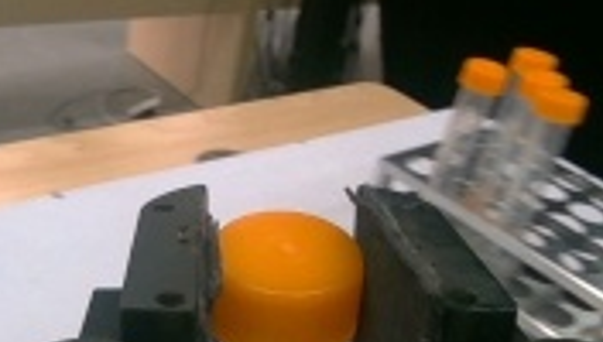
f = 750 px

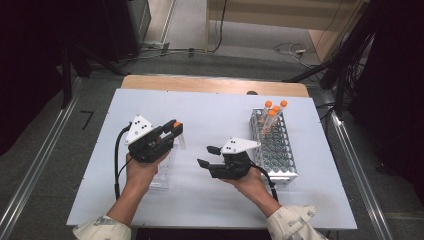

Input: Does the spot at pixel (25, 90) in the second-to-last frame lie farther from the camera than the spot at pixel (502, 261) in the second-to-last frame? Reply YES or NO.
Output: YES
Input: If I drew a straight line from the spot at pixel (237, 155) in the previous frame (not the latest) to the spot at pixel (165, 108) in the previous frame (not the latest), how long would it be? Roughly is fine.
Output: about 1.6 m
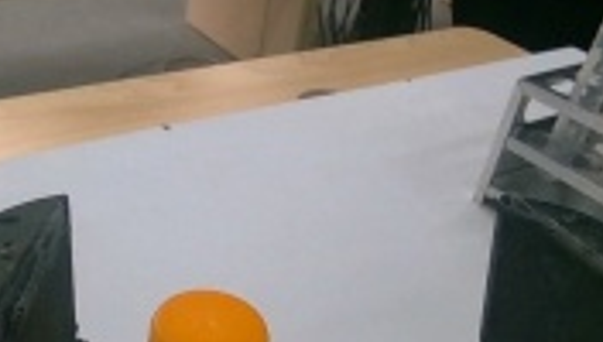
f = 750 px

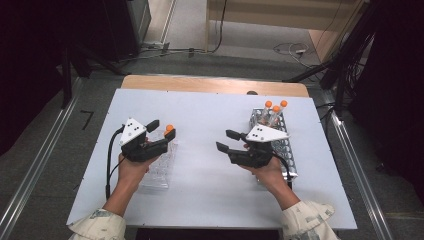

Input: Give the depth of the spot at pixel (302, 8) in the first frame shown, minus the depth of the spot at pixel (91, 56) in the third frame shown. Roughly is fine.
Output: -0.5 m
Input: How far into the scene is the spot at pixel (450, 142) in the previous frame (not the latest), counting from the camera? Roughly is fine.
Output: about 0.5 m
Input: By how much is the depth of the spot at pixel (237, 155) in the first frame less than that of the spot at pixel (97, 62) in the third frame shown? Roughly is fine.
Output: 1.5 m
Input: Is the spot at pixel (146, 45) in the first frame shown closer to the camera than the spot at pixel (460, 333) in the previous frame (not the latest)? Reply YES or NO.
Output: NO
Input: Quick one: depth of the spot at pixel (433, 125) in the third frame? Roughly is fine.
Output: about 0.5 m
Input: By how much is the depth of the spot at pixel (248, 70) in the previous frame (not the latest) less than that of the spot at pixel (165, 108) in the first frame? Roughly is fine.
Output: 1.6 m
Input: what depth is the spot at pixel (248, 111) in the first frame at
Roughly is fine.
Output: about 0.6 m
